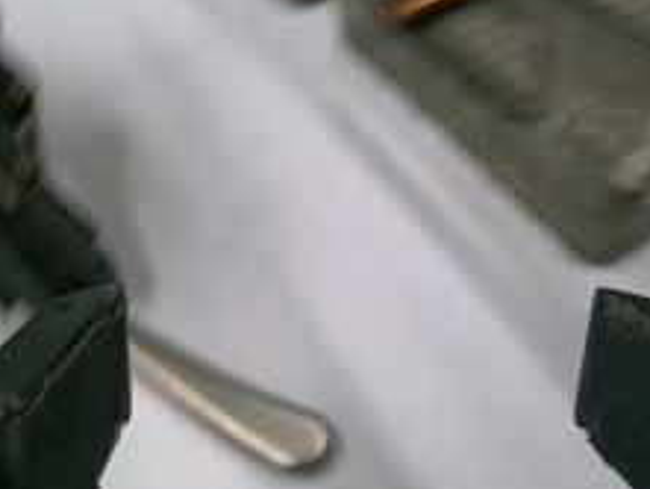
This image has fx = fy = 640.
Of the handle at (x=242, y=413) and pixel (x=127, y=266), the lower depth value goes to the handle at (x=242, y=413).
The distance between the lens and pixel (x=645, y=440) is 82 millimetres.
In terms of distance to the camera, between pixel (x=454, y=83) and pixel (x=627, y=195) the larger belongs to pixel (x=454, y=83).
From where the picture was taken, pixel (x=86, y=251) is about 191 millimetres away.
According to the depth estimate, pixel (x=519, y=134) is 191 millimetres from the camera.
